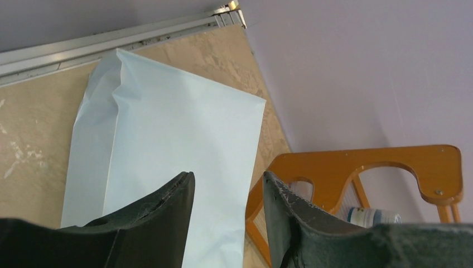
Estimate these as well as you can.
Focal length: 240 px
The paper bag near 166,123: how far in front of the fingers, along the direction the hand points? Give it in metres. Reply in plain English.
The approach depth from the fingertips to the paper bag near 166,123 is about 0.093 m.
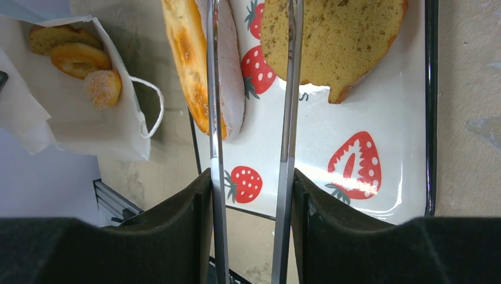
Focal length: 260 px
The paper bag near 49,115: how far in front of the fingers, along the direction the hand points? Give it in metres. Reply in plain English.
The approach depth from the fingertips to the paper bag near 49,115 is about 0.169 m.
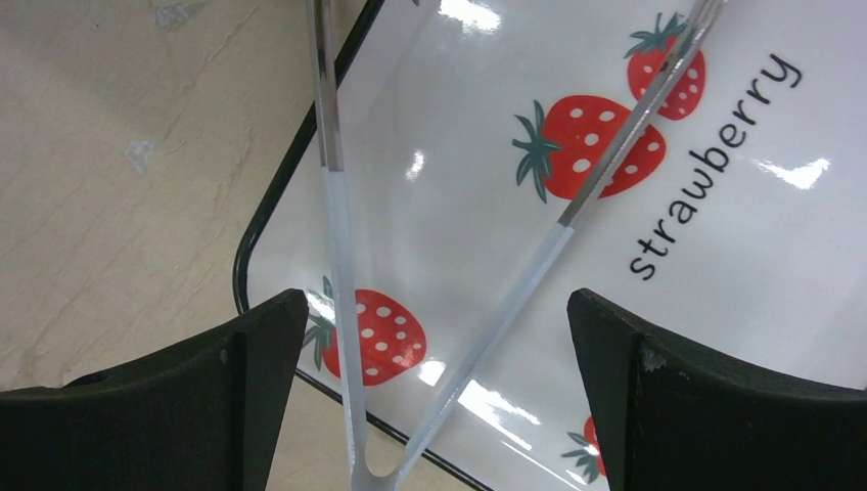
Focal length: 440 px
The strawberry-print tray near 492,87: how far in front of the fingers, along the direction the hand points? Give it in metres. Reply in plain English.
The approach depth from the fingertips to the strawberry-print tray near 492,87 is about 0.099 m.
